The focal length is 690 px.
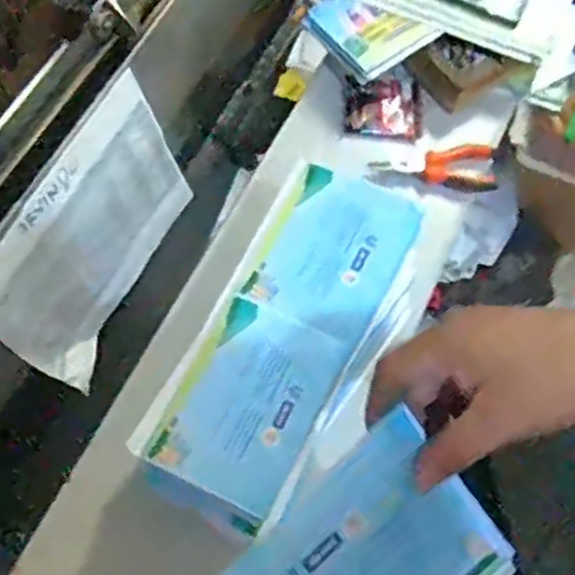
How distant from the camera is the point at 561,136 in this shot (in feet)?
4.34

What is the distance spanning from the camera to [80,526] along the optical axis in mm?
657

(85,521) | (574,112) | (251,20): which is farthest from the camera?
(574,112)

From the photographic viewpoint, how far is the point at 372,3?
2.882 feet

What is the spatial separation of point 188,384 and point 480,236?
1016 mm

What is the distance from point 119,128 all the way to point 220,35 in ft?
1.06

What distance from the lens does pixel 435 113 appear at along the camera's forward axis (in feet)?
2.89

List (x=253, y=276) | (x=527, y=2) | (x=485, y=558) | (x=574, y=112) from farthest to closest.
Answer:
1. (x=574, y=112)
2. (x=527, y=2)
3. (x=253, y=276)
4. (x=485, y=558)

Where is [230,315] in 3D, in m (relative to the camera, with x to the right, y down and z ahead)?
(-0.048, 0.024, 0.566)

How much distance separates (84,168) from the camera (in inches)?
27.50

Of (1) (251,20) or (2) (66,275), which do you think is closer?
(2) (66,275)

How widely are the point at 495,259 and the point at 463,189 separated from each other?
2.055 feet

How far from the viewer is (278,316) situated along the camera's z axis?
565 mm

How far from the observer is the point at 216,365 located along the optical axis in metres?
0.54

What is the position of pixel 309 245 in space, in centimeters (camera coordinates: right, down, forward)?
(1.9, -3.6, 60.7)

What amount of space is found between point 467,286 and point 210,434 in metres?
0.98

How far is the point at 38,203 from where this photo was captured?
0.65m

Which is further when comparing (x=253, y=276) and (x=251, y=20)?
(x=251, y=20)

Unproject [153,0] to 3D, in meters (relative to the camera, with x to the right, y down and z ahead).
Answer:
(-0.146, -0.311, 0.758)

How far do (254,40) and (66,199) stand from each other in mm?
480

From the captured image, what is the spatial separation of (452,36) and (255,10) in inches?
12.54

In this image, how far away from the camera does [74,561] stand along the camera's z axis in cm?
64.3

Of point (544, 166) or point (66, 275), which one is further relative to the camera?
point (544, 166)
